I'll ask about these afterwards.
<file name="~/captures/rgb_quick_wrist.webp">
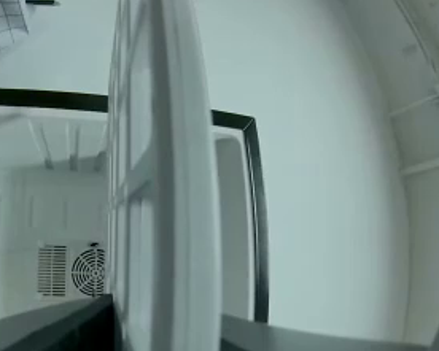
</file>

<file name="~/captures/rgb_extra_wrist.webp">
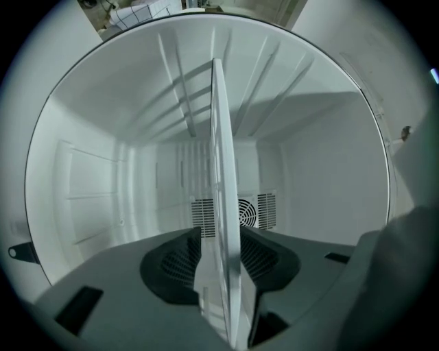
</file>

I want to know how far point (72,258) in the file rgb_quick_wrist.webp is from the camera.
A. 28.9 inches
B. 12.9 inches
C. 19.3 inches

B. 12.9 inches

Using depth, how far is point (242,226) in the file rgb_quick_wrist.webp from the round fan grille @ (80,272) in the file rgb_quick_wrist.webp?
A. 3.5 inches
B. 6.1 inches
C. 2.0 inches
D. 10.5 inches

D. 10.5 inches

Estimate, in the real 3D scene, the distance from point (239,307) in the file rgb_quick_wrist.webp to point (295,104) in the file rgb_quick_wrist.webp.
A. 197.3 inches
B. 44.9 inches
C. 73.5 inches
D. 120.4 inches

B. 44.9 inches

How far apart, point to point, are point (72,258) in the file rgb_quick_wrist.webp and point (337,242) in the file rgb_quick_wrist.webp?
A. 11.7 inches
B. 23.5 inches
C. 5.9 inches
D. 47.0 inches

D. 47.0 inches

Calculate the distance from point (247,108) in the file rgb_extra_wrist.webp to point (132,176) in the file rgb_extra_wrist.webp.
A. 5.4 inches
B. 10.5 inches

B. 10.5 inches

